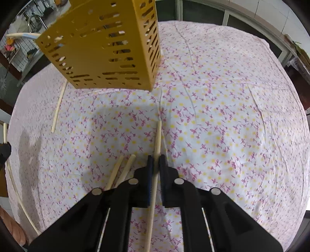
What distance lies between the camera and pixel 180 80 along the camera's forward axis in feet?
0.502

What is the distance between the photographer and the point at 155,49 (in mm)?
134

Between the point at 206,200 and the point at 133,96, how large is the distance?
0.141 m

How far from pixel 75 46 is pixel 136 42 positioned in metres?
0.074

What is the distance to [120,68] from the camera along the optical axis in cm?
12.1

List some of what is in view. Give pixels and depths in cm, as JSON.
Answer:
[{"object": "holder", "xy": [108, 48], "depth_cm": 9.4}]

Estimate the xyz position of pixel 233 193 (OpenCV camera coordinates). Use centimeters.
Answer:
(8.8, 7.4, 9.8)

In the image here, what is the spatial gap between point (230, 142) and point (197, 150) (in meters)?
0.042

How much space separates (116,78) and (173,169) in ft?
0.421

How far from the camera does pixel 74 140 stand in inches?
5.65

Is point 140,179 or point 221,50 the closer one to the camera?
point 140,179

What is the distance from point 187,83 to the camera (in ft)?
0.491

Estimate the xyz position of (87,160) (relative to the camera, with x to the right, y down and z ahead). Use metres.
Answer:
(-0.088, 0.043, 0.132)

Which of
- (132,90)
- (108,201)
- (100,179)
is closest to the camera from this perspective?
(108,201)

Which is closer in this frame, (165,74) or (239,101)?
(239,101)

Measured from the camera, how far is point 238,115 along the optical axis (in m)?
0.126

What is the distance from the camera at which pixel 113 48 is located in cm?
9.5

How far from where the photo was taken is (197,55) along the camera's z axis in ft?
0.544
